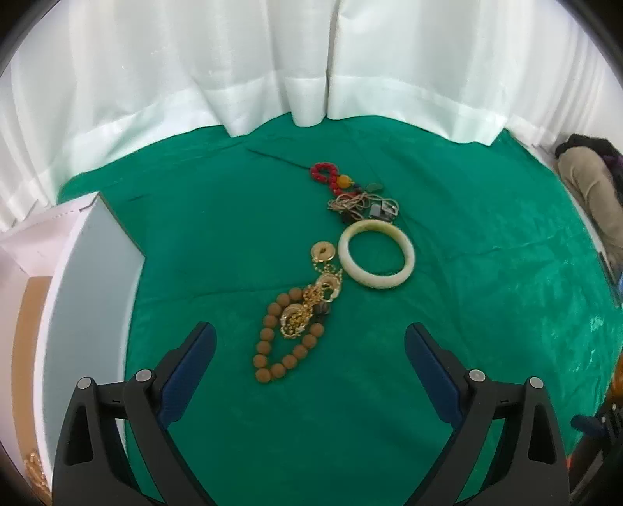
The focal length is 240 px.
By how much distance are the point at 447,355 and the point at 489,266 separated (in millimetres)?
236

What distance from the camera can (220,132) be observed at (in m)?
0.360

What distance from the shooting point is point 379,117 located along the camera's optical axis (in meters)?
0.412

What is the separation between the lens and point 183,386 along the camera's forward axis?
0.233 ft

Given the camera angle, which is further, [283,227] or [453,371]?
[283,227]

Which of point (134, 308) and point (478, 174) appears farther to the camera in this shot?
point (478, 174)

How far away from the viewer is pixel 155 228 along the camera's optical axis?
0.252 m

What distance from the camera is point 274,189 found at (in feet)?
0.948

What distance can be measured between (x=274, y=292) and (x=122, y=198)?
291mm

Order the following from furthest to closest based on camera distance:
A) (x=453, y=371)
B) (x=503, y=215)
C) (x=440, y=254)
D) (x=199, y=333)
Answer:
1. (x=503, y=215)
2. (x=440, y=254)
3. (x=199, y=333)
4. (x=453, y=371)

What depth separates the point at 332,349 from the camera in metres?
0.189

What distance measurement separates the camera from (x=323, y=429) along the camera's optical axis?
0.497 feet

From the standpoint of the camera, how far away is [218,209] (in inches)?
10.60

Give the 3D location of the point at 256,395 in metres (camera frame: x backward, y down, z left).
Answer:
(-0.166, 0.112, 0.041)

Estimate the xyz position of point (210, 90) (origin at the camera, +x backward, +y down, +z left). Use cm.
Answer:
(-30.2, -27.2, 16.0)

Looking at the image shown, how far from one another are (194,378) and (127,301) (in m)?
0.163

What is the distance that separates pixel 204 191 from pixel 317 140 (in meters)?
0.193

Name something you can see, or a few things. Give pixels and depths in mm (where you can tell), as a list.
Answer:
- gold chain [33,467]
- pale jade bangle [376,254]
- white box [90,311]
- green cloth [467,311]: 205 mm
- red bead string [325,175]
- brown bead bracelet [280,343]
